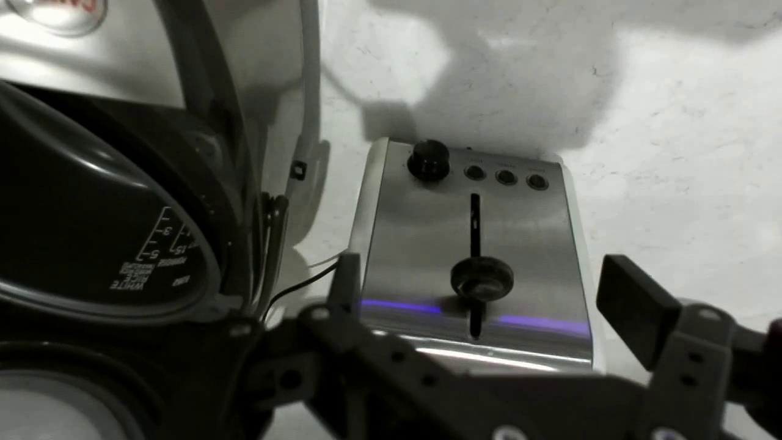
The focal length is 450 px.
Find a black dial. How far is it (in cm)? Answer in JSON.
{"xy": [427, 164], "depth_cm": 30.0}
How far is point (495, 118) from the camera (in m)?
0.340
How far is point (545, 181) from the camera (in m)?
0.319
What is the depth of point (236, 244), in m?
0.232
